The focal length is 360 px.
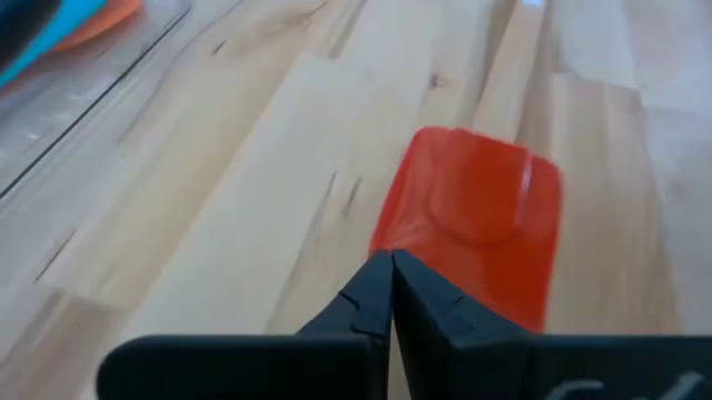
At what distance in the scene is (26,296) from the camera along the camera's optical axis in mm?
120

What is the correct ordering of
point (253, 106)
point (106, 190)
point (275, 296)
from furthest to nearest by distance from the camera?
point (253, 106)
point (106, 190)
point (275, 296)

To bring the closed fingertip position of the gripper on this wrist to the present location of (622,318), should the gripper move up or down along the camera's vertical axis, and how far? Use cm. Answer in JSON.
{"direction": "down", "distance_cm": 2.0}

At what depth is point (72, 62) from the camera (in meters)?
0.185

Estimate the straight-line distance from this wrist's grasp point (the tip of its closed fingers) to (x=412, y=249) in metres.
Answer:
0.016

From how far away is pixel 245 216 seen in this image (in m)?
0.138

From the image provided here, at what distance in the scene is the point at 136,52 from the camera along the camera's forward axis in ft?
0.626

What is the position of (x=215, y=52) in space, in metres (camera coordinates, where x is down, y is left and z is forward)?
(-0.081, 0.077, 0.193)

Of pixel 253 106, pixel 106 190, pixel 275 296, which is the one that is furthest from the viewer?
pixel 253 106

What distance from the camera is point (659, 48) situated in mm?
203

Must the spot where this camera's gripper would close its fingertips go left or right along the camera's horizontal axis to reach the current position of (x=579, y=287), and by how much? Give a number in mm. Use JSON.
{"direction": "right", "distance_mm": 67}

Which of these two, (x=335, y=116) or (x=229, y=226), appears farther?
(x=335, y=116)

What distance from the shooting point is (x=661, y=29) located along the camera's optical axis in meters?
0.214

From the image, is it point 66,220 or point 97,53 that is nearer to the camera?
point 66,220

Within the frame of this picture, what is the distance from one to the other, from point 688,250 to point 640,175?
0.036 meters

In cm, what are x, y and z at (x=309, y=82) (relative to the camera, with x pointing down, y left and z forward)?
(-6.1, 2.4, 18.1)

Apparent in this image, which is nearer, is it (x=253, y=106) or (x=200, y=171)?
(x=200, y=171)

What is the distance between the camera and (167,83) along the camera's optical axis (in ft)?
0.586

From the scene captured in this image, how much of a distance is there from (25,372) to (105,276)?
0.033 metres

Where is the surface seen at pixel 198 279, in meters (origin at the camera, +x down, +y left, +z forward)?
(0.026, 0.055, 0.124)

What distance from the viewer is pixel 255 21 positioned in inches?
8.25

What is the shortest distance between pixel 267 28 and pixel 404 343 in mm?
191

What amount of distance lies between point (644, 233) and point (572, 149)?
0.045m

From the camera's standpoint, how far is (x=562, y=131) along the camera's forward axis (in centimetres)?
16.6

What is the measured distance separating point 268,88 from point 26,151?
4.20 inches

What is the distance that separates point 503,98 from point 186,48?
0.556ft

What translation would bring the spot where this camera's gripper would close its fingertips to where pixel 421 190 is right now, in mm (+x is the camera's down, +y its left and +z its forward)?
(-24, -13, 23)
